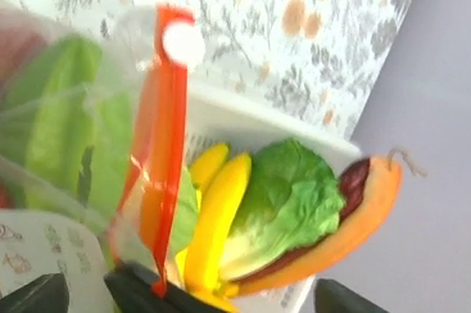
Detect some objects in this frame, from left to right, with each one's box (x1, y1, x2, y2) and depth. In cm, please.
yellow banana: [184, 154, 252, 292]; 49.1 cm
yellow banana: [189, 142, 230, 194]; 50.8 cm
green toy vegetable: [219, 139, 345, 281]; 48.2 cm
orange carrot: [228, 156, 402, 296]; 54.6 cm

